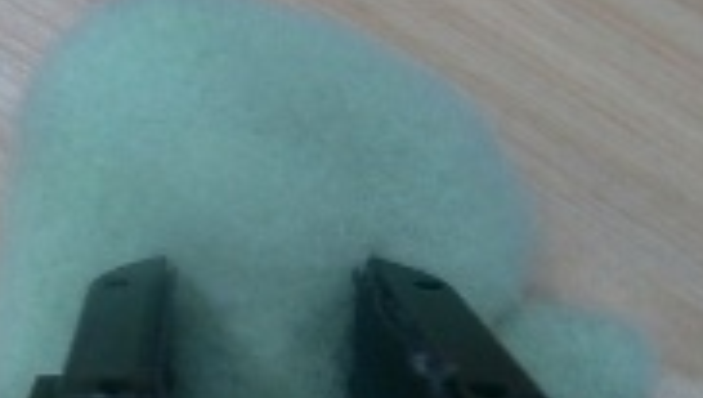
What depth would a depth sensor at the camera report for the surface at (353, 260)? Measure in mm. Use a full sentence. Answer: In camera coordinates, the surface at (353, 260) has a depth of 98 millimeters.
In this photo, does the pale green fuzzy sock at (272, 141) lie less than 50 millimeters from the point the shot was taken from? Answer: nope
Tell me the distance from the viewpoint to the surface at (646, 314). Measure in mm. Use a full sentence. Answer: From where the picture was taken, the surface at (646, 314) is about 131 millimeters away.
So how far away from us is the surface at (534, 98) in this picture? Measure in mm. Use a full sentence. Answer: The surface at (534, 98) is at a depth of 144 millimeters.
What's the depth to the surface at (677, 5)? Measure in mm. Use a full sentence. Answer: The distance from the camera to the surface at (677, 5) is 157 millimeters.
Tell me the distance between the surface at (646, 314) and the surface at (9, 183). Measure in mm. Use a full sentence. Answer: The surface at (646, 314) and the surface at (9, 183) sit about 96 millimeters from each other.
How far away does the surface at (268, 314) sit from the point where this was shot? Measure in mm. Use a full sentence. Answer: The surface at (268, 314) has a depth from the camera of 94 millimeters.
